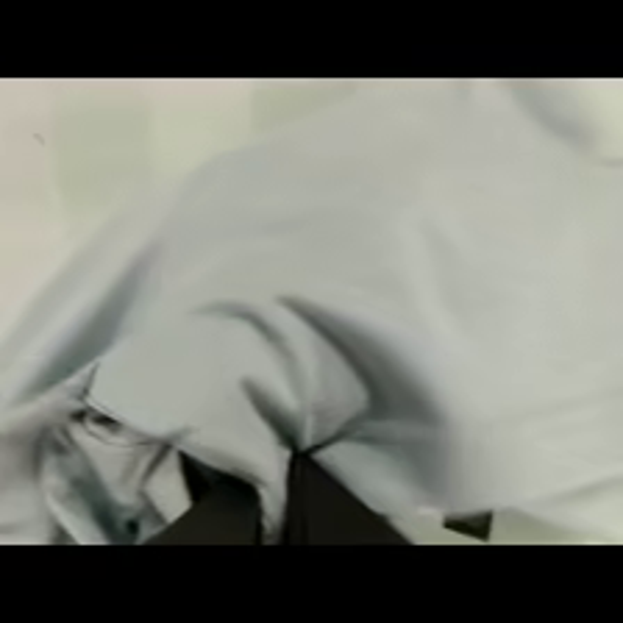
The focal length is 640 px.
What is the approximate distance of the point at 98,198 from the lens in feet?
0.87

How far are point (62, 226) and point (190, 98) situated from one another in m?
0.07

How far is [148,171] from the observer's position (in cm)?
26.1

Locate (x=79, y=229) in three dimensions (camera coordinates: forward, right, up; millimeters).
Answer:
(265, -80, 49)

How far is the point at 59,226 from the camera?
267 mm

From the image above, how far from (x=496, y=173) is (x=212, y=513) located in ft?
0.58

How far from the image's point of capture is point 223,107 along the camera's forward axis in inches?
10.09

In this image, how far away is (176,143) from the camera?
0.26 metres

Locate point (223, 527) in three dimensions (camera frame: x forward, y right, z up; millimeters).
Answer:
(138, -10, -39)

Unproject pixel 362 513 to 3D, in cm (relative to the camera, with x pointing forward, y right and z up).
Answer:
(14.7, 2.1, -3.9)

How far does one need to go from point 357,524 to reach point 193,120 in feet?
0.60

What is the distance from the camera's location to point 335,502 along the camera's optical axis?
0.15m

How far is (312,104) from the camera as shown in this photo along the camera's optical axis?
9.90 inches

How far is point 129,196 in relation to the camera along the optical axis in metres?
0.26

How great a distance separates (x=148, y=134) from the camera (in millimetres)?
260

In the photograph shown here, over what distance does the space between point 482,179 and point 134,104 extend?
0.466ft
